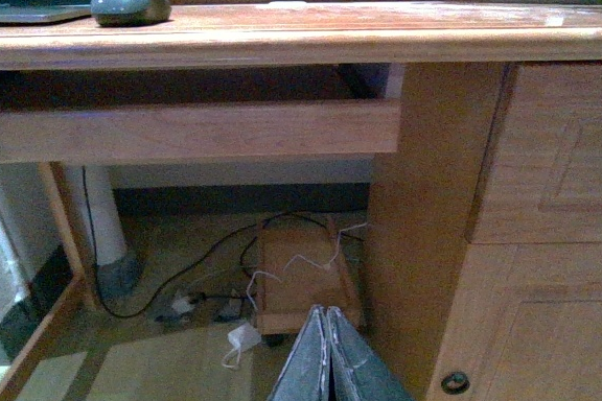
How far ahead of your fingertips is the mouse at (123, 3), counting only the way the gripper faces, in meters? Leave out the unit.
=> 0.370
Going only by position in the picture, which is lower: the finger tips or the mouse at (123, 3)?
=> the finger tips
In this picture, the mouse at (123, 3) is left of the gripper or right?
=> left
